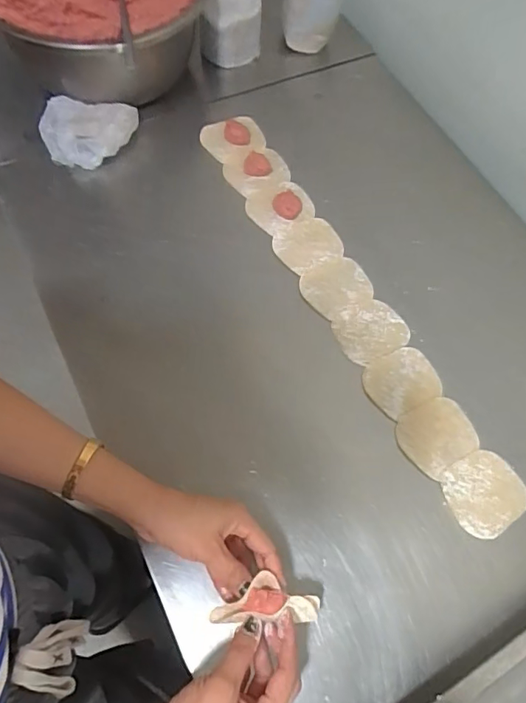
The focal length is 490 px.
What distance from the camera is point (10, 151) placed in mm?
679

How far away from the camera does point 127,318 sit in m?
0.58

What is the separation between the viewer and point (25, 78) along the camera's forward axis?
67.4 centimetres

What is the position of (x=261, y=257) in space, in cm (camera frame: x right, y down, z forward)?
(-0.1, -11.8, 61.4)

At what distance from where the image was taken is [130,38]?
595 mm

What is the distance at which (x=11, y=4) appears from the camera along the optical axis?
589 millimetres

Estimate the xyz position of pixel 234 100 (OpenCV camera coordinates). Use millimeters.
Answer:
(-41, -374, 730)

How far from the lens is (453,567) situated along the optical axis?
18.63 inches

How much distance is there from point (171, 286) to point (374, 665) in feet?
1.47

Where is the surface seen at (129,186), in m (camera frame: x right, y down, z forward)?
(-0.177, -0.220, 0.660)

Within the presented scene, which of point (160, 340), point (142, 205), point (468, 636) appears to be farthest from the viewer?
point (142, 205)

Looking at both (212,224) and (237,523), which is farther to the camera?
(212,224)

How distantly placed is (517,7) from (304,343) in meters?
0.92

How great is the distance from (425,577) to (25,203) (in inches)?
24.39

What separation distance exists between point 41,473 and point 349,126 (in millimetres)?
619

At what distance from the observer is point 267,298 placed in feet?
1.95

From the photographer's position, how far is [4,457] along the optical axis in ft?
1.24

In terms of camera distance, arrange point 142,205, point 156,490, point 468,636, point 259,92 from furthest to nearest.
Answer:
point 259,92
point 142,205
point 468,636
point 156,490

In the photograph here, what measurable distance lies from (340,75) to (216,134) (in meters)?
0.24

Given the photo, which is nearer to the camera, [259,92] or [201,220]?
[201,220]

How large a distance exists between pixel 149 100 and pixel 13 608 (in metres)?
0.62

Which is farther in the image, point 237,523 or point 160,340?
point 160,340

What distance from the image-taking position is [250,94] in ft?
2.38
